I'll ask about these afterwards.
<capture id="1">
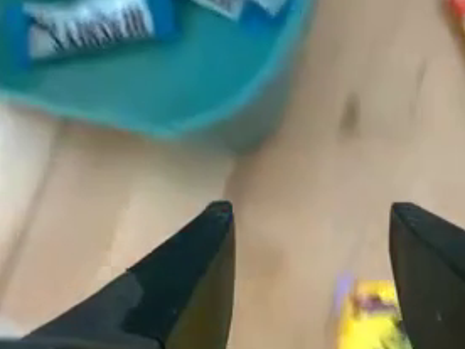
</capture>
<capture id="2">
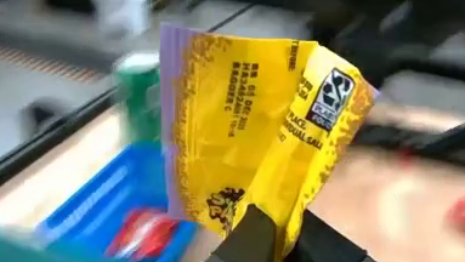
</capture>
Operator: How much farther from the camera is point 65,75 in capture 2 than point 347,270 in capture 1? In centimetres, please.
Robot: 257.9 centimeters
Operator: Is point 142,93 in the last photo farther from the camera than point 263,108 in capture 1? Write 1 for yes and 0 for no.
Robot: 1
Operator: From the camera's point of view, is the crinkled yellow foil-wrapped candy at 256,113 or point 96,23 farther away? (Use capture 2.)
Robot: point 96,23
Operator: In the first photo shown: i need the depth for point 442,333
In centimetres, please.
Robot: approximately 8.2 centimeters
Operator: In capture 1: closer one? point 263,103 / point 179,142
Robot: point 263,103
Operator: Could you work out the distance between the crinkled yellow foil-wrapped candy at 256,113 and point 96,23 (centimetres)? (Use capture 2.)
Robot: approximately 422.0 centimeters
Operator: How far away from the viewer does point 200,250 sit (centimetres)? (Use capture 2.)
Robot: approximately 38.1 centimeters
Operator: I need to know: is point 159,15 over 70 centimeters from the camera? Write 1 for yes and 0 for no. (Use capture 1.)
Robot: 0
